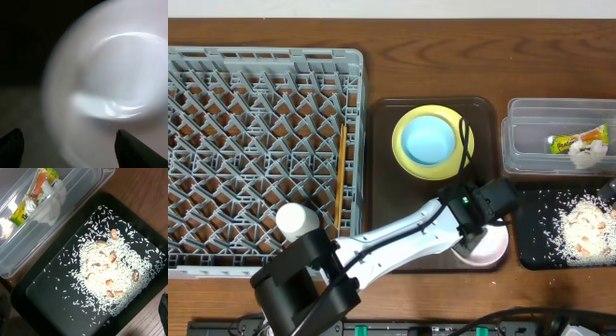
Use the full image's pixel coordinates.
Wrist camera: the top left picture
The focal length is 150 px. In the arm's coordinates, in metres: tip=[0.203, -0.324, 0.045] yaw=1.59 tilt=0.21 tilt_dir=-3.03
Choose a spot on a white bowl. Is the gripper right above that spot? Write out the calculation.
White bowl: at (127, 93)
Going straight down, the gripper lands at: (67, 106)
Gap right in the image ≈ 0.054 m
Gap up in the image ≈ 0.015 m
Image right, in the arm's axes = (cos(yaw), sin(yaw)) = (cos(1.59), sin(1.59)) = (-0.019, 1.000)
Image up, in the arm's axes = (-sin(yaw), cos(yaw)) = (-1.000, -0.019)
Move = gap right × image right + gap up × image up = 0.054 × (-0.019, 1.000) + 0.015 × (-1.000, -0.019) = (-0.016, 0.054) m
New position = tip + move = (0.203, -0.324) + (-0.016, 0.054) = (0.187, -0.270) m
Distance to move = √((-0.016)² + 0.054²) = 0.056 m
Lined up (within 0.02 m)? 0.056 ≥ 0.02, so no
